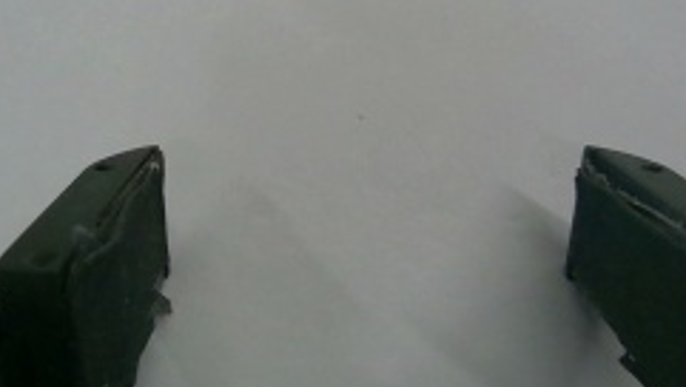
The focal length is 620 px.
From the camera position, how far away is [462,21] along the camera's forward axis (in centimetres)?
13.4

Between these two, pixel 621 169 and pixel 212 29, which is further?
pixel 212 29

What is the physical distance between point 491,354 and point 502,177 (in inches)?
1.30

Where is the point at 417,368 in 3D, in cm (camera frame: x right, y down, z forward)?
(1.2, 2.8, 10.3)

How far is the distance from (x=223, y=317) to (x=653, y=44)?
0.11 m

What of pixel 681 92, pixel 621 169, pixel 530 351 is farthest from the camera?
pixel 681 92

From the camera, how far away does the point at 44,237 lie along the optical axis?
6.6cm

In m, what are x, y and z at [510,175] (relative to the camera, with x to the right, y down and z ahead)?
(0.032, -0.004, 0.119)

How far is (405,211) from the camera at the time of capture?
11.5 centimetres

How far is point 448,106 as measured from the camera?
0.12 m

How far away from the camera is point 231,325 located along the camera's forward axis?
0.10 m

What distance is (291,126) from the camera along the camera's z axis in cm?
12.2

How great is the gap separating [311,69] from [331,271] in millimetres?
44

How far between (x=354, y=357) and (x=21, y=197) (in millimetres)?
68

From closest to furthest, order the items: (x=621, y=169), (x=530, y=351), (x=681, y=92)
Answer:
(x=621, y=169) → (x=530, y=351) → (x=681, y=92)

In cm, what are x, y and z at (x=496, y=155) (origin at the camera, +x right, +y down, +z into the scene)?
(3.0, -0.8, 12.1)

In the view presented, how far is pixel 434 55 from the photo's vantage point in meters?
0.13

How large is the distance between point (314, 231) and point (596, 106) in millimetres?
63

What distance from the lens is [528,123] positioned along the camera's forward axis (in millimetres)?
124

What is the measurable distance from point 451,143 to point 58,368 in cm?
8.2

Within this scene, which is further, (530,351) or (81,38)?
(81,38)

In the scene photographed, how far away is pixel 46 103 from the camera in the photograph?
123 mm
